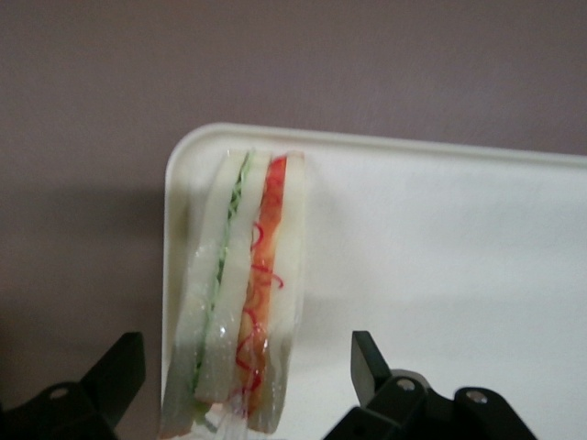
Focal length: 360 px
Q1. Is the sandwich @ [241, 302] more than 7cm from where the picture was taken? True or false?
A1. true

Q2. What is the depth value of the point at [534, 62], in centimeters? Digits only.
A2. 21.5

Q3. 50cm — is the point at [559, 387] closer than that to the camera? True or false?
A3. true

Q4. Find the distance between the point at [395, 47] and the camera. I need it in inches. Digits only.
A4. 8.4

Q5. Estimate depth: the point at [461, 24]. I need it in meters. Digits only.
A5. 0.211

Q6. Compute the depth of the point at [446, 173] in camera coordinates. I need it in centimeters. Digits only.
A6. 22.3

